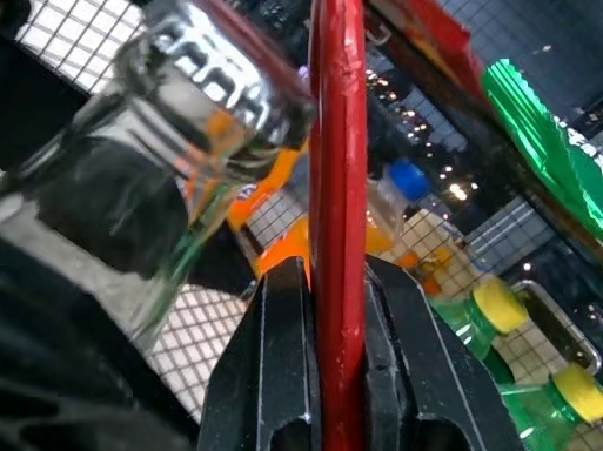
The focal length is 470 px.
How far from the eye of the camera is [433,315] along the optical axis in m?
0.07

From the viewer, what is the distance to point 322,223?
6.0cm

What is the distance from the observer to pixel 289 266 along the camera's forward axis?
0.09m

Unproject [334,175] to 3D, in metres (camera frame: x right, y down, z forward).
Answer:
(0.004, -0.006, 0.058)

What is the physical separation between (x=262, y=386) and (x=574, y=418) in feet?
0.83

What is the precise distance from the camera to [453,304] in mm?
279

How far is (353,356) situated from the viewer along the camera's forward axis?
6.1 centimetres

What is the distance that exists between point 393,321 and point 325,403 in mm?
16

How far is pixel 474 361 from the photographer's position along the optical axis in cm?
6.7

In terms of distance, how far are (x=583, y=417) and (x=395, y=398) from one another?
24.3cm

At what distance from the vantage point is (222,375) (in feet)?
0.22

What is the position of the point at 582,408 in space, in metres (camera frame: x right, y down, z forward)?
(0.146, 0.095, 0.247)

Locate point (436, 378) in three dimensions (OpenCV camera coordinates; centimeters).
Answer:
(1.8, 2.0, 6.2)

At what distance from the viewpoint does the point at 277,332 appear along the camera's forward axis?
68 mm

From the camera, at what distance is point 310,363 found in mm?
65
